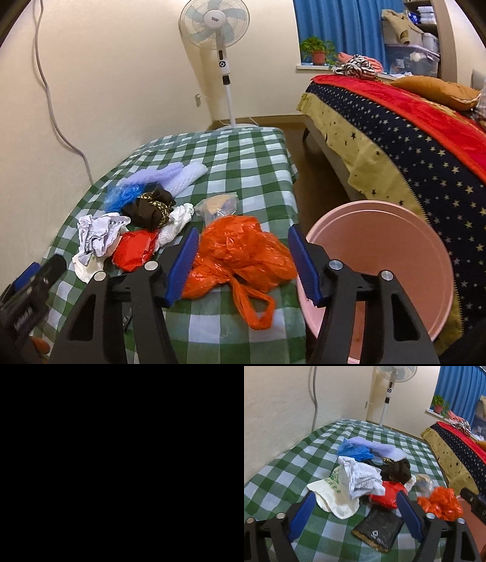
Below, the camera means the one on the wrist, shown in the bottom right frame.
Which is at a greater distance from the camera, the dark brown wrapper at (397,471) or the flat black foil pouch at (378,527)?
dark brown wrapper
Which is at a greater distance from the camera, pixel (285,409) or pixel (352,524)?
pixel (285,409)
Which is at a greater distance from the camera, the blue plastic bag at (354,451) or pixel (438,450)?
pixel (438,450)
